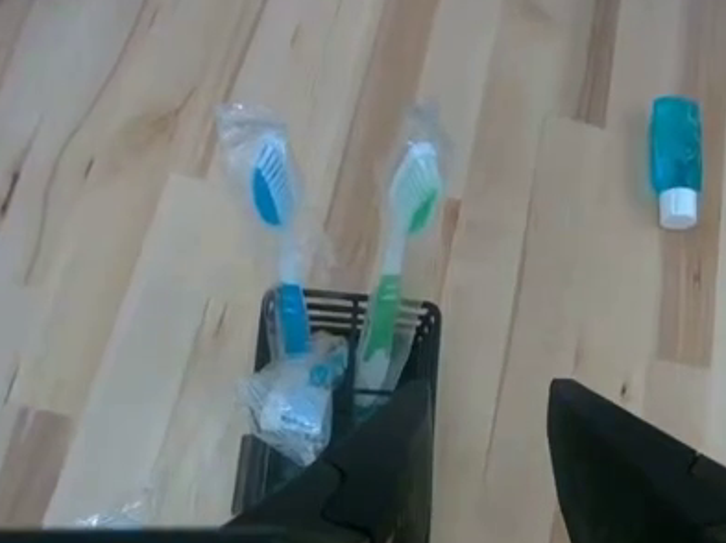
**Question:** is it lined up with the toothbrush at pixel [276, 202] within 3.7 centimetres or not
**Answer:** No

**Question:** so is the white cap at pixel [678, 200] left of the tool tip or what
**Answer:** No

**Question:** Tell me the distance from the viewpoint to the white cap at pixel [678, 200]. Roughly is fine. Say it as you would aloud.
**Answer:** Thirty-nine centimetres

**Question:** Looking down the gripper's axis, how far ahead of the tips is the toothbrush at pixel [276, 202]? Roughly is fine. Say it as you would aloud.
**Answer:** Ten centimetres

